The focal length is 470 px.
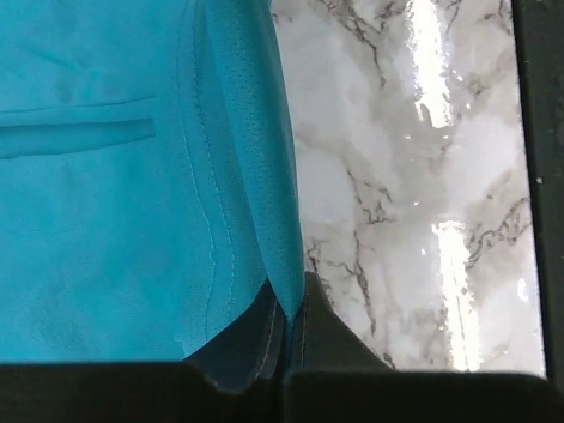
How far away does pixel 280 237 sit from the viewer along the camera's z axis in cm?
11.8

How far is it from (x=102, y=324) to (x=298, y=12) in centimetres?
16.9

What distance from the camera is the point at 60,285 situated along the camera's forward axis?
0.733 feet

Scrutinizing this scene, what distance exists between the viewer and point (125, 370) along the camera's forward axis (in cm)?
3.5

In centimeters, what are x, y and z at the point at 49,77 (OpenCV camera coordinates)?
(-10.7, -6.2, 22.6)

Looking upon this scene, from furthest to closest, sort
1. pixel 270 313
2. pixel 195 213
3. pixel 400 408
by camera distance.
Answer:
1. pixel 195 213
2. pixel 270 313
3. pixel 400 408

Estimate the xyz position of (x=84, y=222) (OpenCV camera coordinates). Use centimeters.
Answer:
(-9.1, 0.5, 22.3)

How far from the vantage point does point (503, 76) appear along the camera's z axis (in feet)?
0.672

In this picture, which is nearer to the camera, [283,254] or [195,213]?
[283,254]

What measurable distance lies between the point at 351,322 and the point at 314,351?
0.133 m

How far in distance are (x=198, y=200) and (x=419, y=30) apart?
125 millimetres

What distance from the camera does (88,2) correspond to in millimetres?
223

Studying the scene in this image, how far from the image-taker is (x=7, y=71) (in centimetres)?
22.8

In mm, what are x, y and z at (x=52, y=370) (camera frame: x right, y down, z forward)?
(-17, 12, 35)

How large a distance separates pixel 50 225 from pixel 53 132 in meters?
0.043

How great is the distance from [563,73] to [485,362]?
13.5cm

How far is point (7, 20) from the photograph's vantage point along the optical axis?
0.745 ft

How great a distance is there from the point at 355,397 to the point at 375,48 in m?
0.203

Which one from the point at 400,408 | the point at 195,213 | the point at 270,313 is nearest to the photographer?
the point at 400,408

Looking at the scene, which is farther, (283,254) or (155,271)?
(155,271)

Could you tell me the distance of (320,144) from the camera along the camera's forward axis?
0.215 meters

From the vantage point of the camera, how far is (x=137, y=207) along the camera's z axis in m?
0.220
